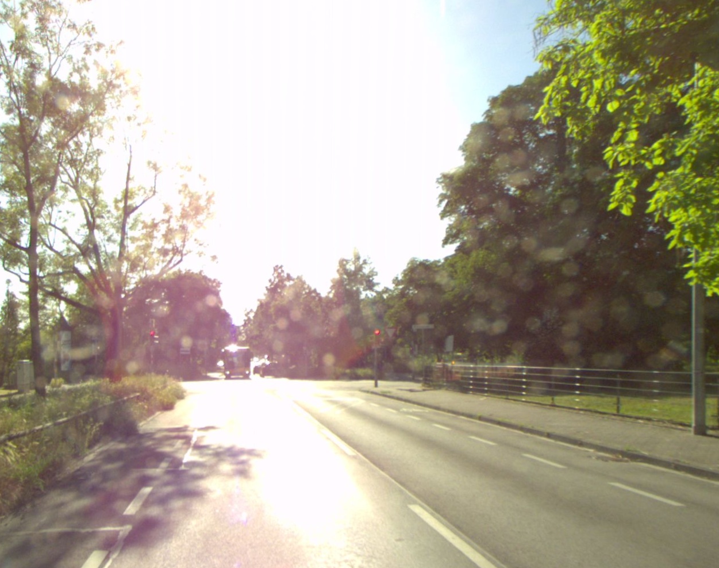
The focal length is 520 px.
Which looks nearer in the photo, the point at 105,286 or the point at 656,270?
the point at 105,286

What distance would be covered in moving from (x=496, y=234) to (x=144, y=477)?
81.2 ft

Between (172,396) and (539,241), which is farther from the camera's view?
(539,241)

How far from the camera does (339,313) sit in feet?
210

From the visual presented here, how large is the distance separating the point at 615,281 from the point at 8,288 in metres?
28.0

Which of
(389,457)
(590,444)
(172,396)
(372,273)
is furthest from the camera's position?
(372,273)

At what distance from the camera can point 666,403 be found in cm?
1547

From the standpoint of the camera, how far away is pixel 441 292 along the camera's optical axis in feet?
92.5

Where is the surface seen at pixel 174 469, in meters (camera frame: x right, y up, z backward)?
(-2.82, -2.82, -7.30)

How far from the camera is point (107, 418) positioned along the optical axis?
34.6ft

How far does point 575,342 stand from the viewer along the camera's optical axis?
19495 millimetres

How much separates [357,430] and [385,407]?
6.60 metres

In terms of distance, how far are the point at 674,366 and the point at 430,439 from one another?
10.9m

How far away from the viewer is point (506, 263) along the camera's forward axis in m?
25.5

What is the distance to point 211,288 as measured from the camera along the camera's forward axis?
6158 centimetres

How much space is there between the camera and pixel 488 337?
81.0 ft

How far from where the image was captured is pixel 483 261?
2588 cm

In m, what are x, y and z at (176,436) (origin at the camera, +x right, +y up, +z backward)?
(-4.01, -3.30, -10.61)

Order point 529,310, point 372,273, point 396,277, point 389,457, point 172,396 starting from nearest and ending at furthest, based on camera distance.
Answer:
point 389,457 < point 172,396 < point 529,310 < point 396,277 < point 372,273

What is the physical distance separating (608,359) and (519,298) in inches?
278

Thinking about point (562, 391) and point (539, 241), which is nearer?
point (562, 391)

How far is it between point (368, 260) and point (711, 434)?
55568mm

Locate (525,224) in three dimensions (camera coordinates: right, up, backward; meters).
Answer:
(7.60, 2.67, -29.12)
